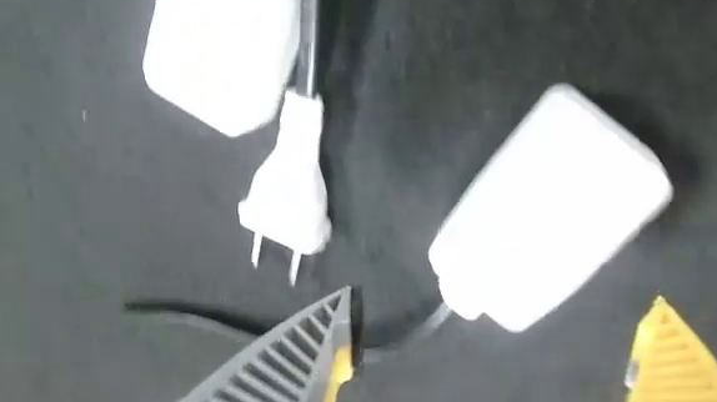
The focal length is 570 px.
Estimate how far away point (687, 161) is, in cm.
12.7
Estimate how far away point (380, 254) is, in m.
0.161
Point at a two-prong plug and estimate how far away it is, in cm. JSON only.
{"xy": [289, 190], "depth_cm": 15.3}
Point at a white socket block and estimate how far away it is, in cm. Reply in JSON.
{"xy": [550, 229], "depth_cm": 12.4}
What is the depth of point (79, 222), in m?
0.198
